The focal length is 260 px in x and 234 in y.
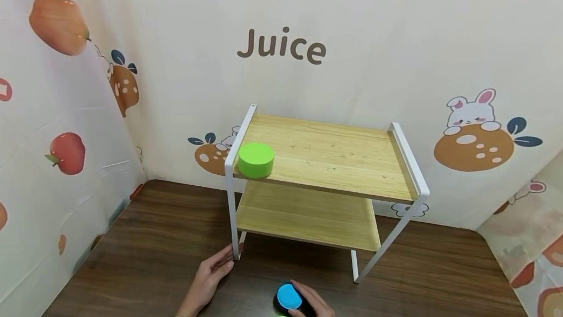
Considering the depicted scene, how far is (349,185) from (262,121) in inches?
8.88

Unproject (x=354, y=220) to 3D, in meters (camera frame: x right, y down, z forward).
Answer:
(0.154, 0.145, 0.555)

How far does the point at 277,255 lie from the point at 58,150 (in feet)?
1.756

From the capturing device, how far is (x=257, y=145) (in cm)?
38.1

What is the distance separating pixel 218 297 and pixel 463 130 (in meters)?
0.640

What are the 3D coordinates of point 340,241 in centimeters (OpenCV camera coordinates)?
(11.5, 18.0, 51.6)

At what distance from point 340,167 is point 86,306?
0.589m

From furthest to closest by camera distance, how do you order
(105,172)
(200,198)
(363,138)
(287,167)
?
(200,198), (105,172), (363,138), (287,167)

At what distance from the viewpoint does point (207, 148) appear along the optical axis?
62.8 cm

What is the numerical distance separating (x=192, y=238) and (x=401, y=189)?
1.639 ft

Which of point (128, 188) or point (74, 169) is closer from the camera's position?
point (74, 169)

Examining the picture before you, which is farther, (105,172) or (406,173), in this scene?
(105,172)

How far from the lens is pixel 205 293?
0.486 metres

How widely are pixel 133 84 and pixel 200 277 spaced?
0.509 metres

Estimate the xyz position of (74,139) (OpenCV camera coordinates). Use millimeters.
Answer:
(-429, -43, 501)

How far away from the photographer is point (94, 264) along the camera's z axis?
0.558 meters

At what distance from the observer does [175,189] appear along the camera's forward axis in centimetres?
77.6

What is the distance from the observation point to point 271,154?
14.95 inches

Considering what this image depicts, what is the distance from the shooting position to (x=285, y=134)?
19.29 inches

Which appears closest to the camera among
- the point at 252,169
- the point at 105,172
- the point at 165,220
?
the point at 252,169

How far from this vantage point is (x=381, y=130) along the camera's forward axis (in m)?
0.540

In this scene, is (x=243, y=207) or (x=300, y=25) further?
(x=243, y=207)

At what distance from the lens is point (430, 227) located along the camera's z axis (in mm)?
777
